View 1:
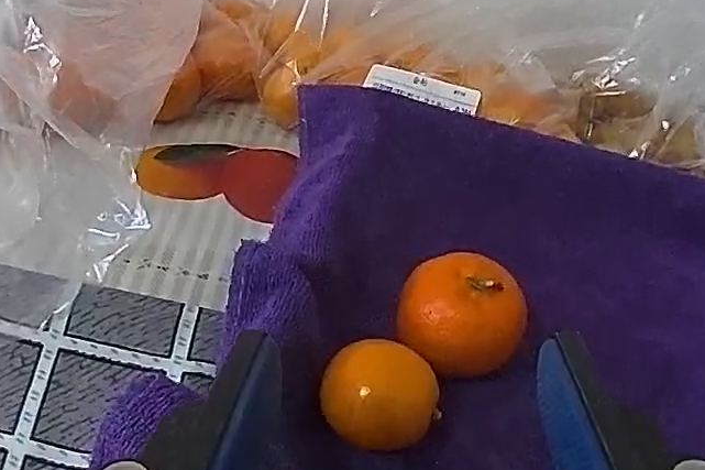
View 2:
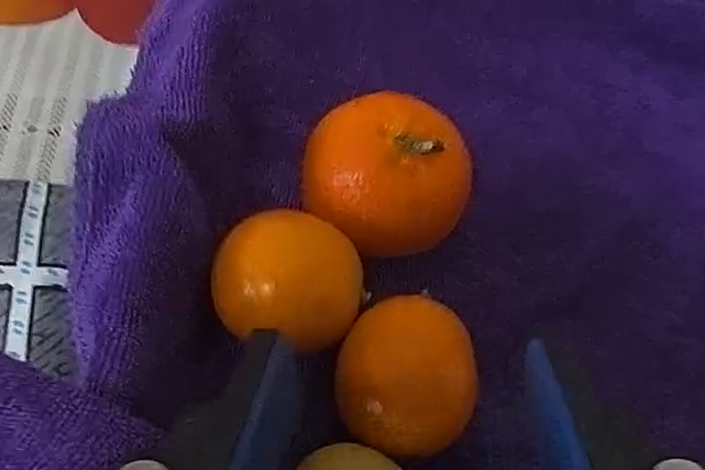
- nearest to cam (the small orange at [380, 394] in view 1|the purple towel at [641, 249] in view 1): The small orange.
